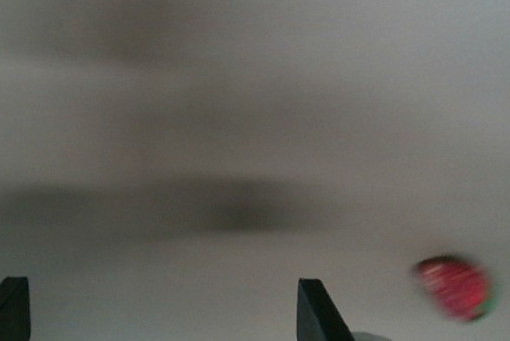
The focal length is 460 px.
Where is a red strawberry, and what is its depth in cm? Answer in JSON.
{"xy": [453, 287], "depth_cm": 24.1}
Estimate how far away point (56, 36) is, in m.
0.181
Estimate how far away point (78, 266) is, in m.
0.221
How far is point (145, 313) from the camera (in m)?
0.236
